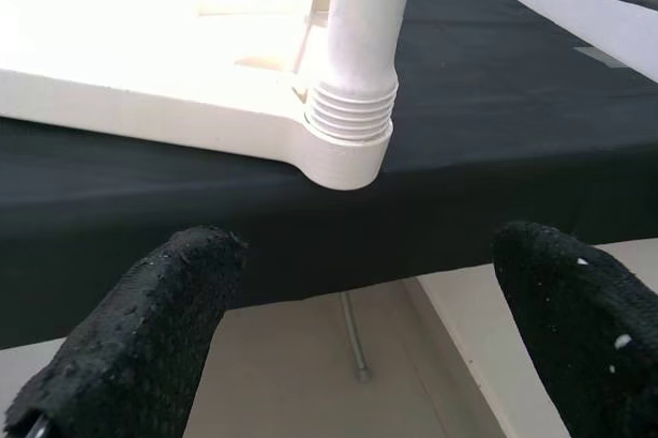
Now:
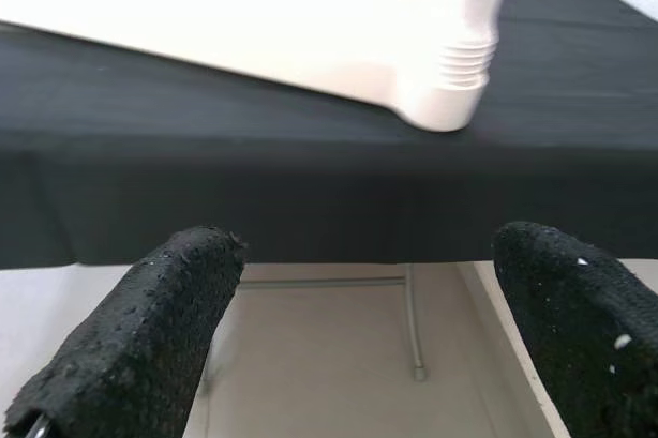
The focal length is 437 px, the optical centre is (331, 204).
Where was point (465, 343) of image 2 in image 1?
[405, 338]
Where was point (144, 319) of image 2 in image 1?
on the gripper
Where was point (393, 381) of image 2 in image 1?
[341, 388]
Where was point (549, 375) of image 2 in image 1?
on the gripper
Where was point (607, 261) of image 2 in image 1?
on the gripper
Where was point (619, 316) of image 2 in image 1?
on the gripper
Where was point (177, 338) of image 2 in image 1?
on the gripper
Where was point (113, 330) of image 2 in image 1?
on the gripper
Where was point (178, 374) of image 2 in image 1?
on the gripper
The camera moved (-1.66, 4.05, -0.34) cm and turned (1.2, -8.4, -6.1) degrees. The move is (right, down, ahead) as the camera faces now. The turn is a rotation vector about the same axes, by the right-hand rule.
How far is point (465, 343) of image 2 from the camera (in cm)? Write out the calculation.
Same point in image 1: (405, 338)
Lens distortion: small
Corrected for the turn = (405, 338) rotated by (-1.2, 8.4, 6.1) degrees = (458, 364)
Disparity in y = 364 - 343 = 21 px
Pixels from centre = 364 - 204 = 160 px
Depth = (focal length * move down - pixels from centre * move ahead) / disparity = (437 * 4.05 - 160 * (-0.34)) / 21 = (1769.85 - (-54.4)) / 21 = 1824.25 / 21 = 86.9 cm
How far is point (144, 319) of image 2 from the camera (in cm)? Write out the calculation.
Same point in image 1: it moves with the camera, so can't triangulate
Depth by eye ≈ 6.3 cm
